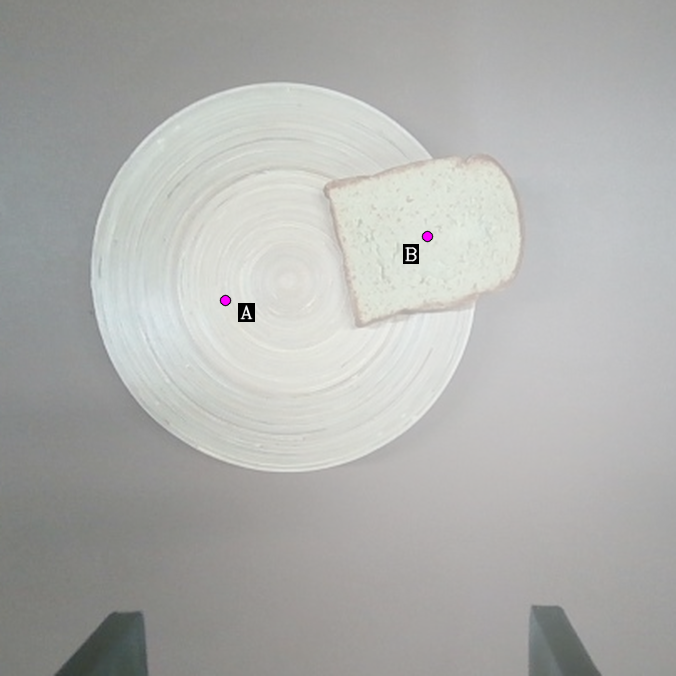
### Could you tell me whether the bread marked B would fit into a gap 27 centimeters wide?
Yes

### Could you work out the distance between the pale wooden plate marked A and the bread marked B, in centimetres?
17.6 centimeters

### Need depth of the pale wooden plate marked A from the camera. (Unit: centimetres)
53.5 centimeters

